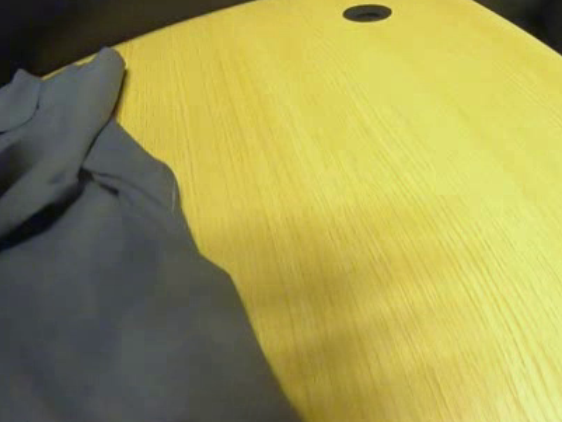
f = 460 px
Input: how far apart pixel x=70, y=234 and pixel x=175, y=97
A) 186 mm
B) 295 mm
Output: A)
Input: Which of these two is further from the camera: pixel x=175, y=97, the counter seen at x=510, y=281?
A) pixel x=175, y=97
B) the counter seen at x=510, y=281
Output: A)
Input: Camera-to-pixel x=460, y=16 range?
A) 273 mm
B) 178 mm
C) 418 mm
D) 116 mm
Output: C)
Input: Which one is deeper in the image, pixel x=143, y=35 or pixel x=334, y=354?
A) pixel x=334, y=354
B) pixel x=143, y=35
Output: B)
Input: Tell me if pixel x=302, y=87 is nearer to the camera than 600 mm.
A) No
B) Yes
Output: B)
